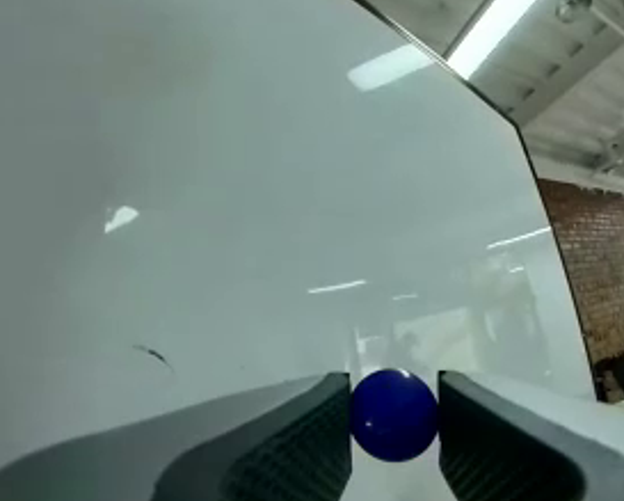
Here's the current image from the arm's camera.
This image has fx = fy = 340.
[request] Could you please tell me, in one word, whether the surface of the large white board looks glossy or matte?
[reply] Glossy
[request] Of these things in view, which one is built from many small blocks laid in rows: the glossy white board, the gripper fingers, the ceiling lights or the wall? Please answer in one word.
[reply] Wall
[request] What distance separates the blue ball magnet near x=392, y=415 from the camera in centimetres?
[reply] 10.5
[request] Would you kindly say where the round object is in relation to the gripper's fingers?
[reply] The round object is between the two gripper fingers.
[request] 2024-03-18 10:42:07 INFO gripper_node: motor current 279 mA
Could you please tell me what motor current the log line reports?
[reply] The log line reports a motor current of 279 mA.
